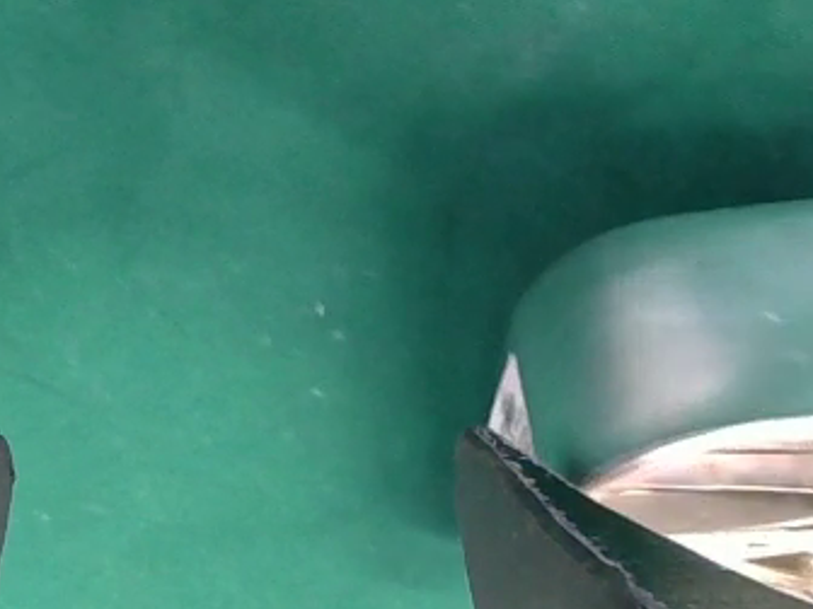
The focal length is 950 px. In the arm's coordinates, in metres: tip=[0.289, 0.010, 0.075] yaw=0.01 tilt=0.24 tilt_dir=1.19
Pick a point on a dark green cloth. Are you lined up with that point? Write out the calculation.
Dark green cloth: pixel (122, 85)
Where the gripper would land: (218, 239)
Gap right in the image ≈ -0.017 m
Gap up in the image ≈ 0.035 m
Image right, in the arm's axes = (cos(yaw), sin(yaw)) = (cos(0.01), sin(0.01)) = (1.000, 0.010)
Image up, in the arm's axes = (-sin(yaw), cos(yaw)) = (-0.010, 1.000)
Move = gap right * image right + gap up * image up = -0.017 * (1.000, 0.010) + 0.035 * (-0.010, 1.000) = (-0.017, 0.035) m
New position = tip + move = (0.289, 0.010) + (-0.017, 0.035) = (0.272, 0.045) m
Distance to move = sqrt((-0.017)^2 + 0.035^2) = 0.039 m
Lined up (within 0.02 m)? 0.039 >= 0.02, so no
